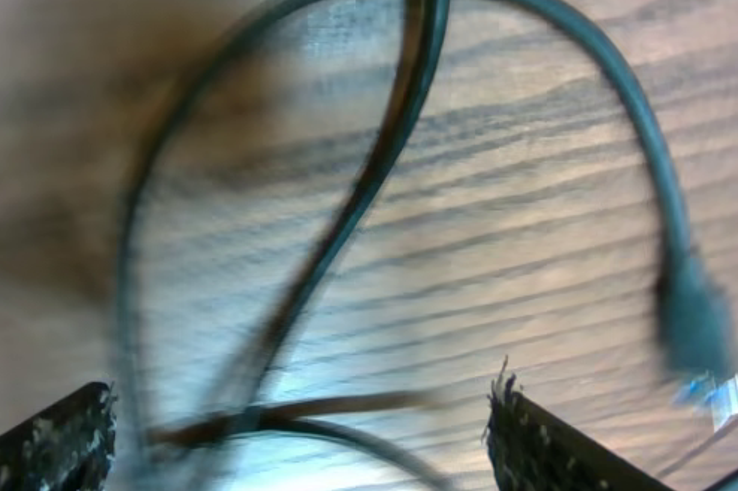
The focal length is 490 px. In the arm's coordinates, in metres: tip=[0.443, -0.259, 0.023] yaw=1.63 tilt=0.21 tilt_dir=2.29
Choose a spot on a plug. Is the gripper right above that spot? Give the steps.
Plug: pixel (693, 320)
Spot straight below the gripper: (288, 346)
Gap right in the picture ≈ 0.116 m
Gap up in the picture ≈ -0.002 m
Picture right, in the arm's axes = (cos(yaw), sin(yaw)) = (cos(1.63), sin(1.63)) = (-0.059, 0.998)
Picture up, in the arm's axes = (-sin(yaw), cos(yaw)) = (-0.998, -0.059)
Move = gap right × picture right + gap up × picture up = 0.116 × (-0.059, 0.998) + (-0.002) × (-0.998, -0.059) = (-0.005, 0.116) m
Goal = tip + move = (0.443, -0.259) + (-0.005, 0.116) = (0.438, -0.143) m
Distance to move = √((-0.005)² + 0.116²) = 0.116 m
Lined up (within 0.02 m)? 0.116 ≥ 0.02, so no
